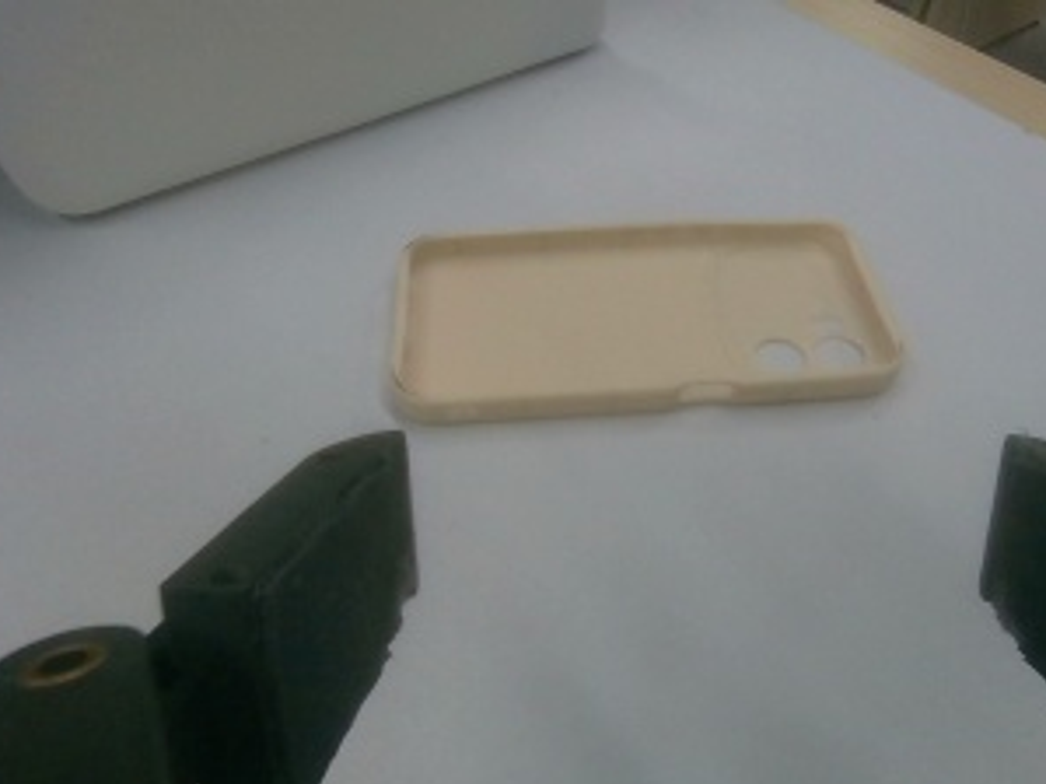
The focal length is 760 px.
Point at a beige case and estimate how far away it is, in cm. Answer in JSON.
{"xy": [610, 320], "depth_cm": 26.7}
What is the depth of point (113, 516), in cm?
21.1
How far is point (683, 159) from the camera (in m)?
0.329
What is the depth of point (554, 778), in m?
0.176
